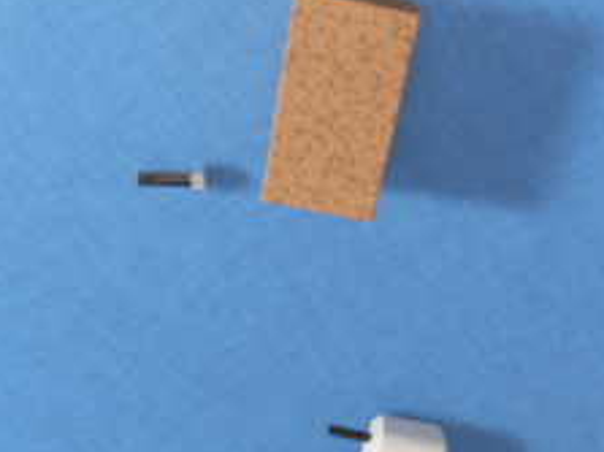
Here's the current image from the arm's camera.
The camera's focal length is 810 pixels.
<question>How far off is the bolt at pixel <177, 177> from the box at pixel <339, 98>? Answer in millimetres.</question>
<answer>Roughly 75 millimetres.</answer>
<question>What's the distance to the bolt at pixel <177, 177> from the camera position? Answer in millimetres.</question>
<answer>The camera is 299 millimetres from the bolt at pixel <177, 177>.</answer>
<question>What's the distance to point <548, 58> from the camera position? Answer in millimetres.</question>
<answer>283 millimetres or so.</answer>
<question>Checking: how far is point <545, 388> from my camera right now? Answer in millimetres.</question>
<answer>331 millimetres, roughly.</answer>
